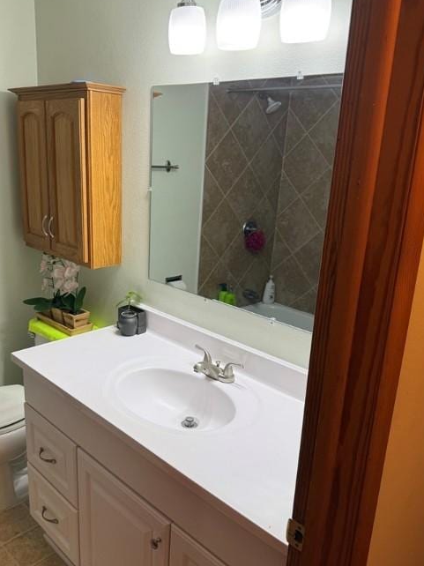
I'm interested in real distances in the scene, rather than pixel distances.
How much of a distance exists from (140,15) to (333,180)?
1.41 meters

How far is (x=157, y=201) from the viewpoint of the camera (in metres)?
1.78

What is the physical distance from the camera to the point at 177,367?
1.58m

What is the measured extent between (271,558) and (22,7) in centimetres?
236

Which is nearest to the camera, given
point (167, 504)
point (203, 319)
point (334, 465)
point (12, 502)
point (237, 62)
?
point (334, 465)

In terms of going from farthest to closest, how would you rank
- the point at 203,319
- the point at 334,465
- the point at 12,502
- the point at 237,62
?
the point at 12,502
the point at 203,319
the point at 237,62
the point at 334,465

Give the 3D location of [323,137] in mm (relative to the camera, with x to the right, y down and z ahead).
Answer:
(322, -420, 1337)

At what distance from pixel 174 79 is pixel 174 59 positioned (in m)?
0.07

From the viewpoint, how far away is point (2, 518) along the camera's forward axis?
77.9 inches

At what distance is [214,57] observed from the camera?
1499 mm

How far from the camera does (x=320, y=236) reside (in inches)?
54.8

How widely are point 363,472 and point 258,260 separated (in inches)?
36.9

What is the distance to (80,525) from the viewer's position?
1481 millimetres

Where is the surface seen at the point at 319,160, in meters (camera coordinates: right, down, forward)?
(0.31, -0.36, 1.36)

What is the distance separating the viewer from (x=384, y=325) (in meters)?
0.63

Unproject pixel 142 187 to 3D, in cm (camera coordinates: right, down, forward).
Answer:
(-28, -38, 181)

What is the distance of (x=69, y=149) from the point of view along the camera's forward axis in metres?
1.78

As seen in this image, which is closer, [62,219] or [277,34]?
[277,34]

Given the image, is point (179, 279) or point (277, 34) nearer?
point (277, 34)

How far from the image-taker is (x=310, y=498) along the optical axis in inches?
29.4

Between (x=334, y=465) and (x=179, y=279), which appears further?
(x=179, y=279)

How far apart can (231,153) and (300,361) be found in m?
0.72

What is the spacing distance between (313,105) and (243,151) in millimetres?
280
